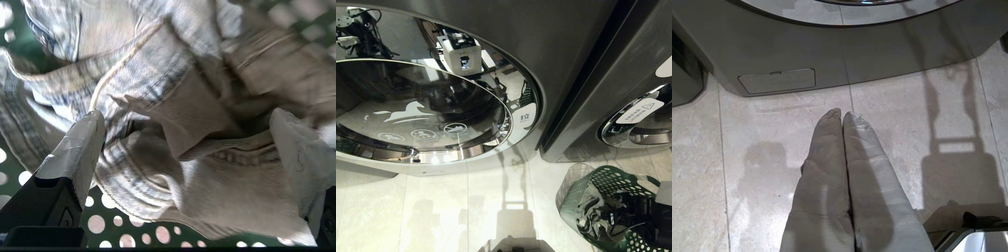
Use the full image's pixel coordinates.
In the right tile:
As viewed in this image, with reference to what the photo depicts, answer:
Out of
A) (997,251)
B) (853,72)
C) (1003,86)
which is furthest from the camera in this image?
(1003,86)

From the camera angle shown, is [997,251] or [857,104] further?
[857,104]

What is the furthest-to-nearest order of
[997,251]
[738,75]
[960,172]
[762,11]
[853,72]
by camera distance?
[960,172] → [853,72] → [738,75] → [997,251] → [762,11]

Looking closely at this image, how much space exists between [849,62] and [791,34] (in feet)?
0.587

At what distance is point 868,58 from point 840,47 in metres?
0.094

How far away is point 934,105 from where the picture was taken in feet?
2.664

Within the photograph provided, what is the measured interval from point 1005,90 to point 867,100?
1.140 feet

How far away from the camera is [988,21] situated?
2.069 ft

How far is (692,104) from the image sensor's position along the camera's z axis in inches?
30.64

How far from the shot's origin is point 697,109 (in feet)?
2.548

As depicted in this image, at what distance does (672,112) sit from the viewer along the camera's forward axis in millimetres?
769

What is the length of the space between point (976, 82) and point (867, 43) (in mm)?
377

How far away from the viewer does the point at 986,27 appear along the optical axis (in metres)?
0.664

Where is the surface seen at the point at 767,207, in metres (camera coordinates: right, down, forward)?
(-0.174, 0.194, 0.735)

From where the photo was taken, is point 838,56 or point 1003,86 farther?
point 1003,86

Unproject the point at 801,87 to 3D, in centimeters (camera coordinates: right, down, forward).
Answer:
(-9.3, -9.3, 75.9)

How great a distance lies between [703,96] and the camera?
78.5 centimetres

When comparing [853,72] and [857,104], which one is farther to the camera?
[857,104]

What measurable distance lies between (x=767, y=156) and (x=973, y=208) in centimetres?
50.6

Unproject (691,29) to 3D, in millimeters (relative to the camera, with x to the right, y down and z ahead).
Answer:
(-226, -146, 465)

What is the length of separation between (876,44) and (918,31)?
0.078 m

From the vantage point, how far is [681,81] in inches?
26.68

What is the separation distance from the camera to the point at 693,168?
0.744 metres
